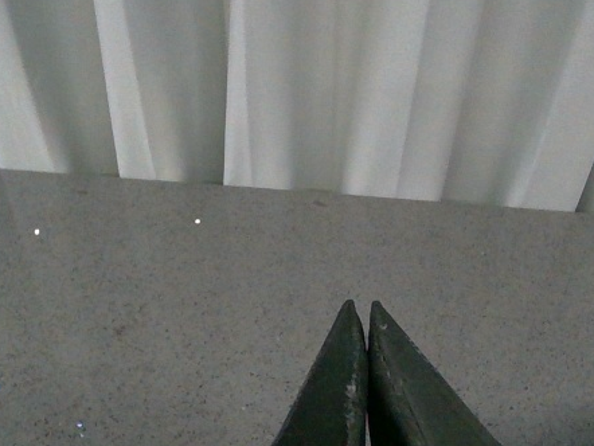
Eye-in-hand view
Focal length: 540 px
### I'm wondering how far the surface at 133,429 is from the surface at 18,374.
around 110 millimetres

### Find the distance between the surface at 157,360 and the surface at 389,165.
around 341 millimetres

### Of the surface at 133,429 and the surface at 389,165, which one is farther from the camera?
the surface at 389,165

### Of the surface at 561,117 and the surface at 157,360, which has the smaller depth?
the surface at 157,360

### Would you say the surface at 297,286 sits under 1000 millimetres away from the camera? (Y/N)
Y

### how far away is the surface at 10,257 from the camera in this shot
around 541 millimetres

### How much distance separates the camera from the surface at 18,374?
around 417 millimetres

